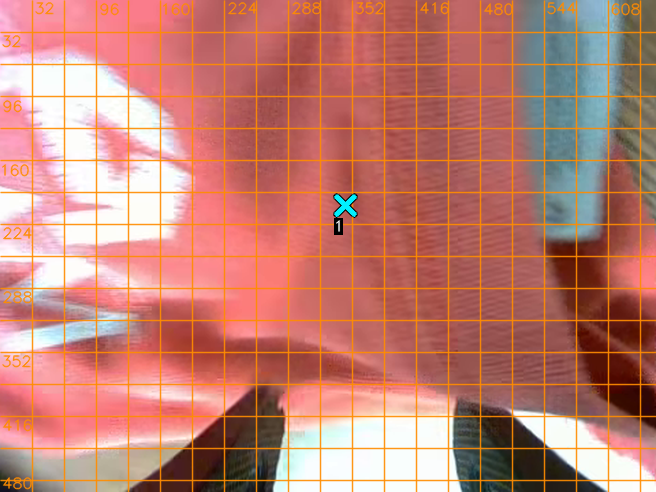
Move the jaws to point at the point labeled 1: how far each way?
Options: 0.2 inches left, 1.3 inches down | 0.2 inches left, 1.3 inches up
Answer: 0.2 inches left, 1.3 inches up
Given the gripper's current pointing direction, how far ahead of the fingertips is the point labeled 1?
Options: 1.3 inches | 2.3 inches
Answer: 1.3 inches
